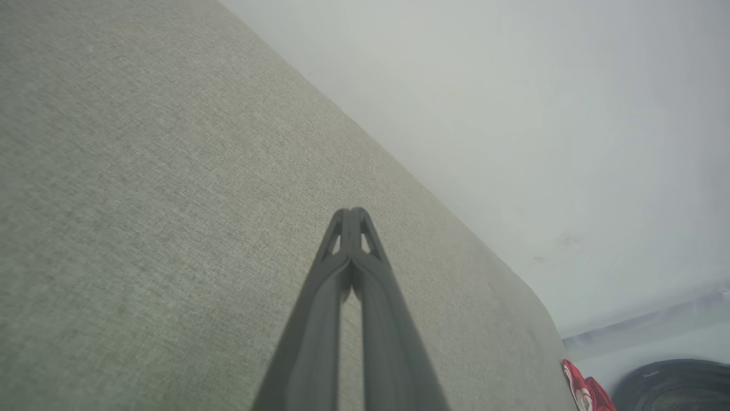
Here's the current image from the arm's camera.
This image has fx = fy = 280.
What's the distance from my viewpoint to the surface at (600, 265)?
84.4 centimeters.
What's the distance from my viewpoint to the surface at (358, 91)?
63.0 centimeters.
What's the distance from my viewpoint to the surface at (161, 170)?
17.3 centimeters.
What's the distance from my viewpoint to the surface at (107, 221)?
14.2 centimeters.
